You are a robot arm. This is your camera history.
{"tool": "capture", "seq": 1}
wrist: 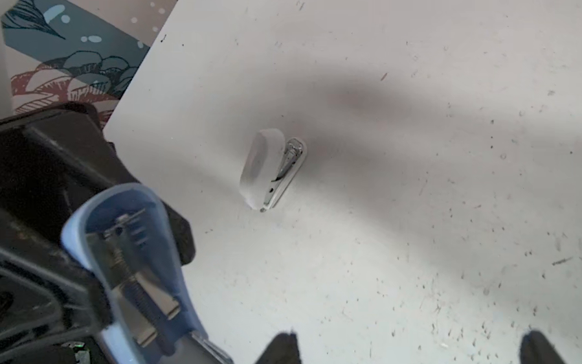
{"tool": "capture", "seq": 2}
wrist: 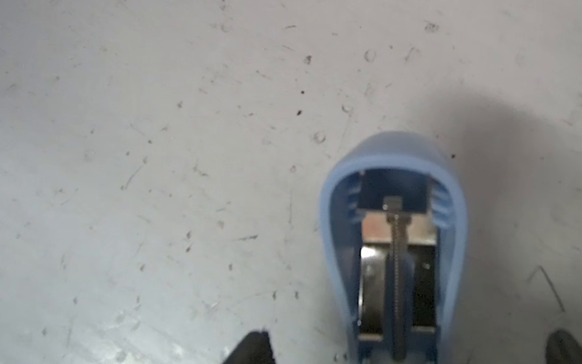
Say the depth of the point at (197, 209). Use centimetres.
14.5cm.
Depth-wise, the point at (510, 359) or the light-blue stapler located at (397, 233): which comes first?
The light-blue stapler located at (397, 233).
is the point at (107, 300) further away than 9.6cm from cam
Yes.
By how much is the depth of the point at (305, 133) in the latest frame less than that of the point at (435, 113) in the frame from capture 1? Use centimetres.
15.9cm.
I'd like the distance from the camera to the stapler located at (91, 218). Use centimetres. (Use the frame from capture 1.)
15.1cm.
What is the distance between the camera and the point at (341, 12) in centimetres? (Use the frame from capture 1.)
40.4cm.
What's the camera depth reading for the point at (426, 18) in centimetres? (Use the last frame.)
12.9cm.
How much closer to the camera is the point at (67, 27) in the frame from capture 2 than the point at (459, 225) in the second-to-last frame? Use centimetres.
9.3cm.
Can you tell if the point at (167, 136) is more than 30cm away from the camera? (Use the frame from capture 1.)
Yes.
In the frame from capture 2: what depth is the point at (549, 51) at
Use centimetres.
11.6cm.
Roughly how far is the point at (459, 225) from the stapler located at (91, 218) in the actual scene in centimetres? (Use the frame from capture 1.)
19.4cm.
